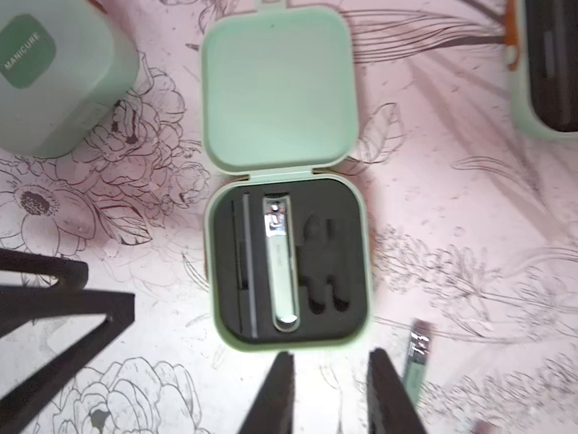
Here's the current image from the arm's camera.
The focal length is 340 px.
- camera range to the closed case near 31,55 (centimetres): 24.5
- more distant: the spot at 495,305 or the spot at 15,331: spot at 15,331
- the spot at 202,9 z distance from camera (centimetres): 24.7
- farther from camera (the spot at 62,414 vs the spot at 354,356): spot at 62,414
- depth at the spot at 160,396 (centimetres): 27.3
